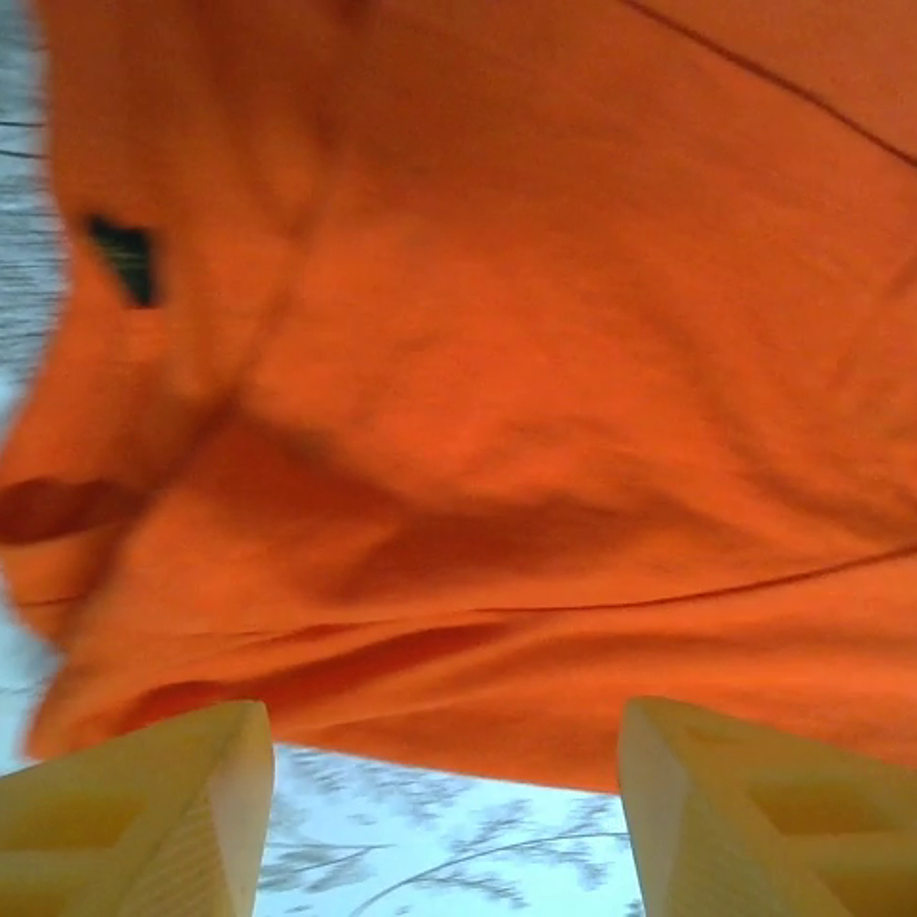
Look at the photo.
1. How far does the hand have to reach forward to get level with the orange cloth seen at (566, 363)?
9.4 cm or so.
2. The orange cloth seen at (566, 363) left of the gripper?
Nope
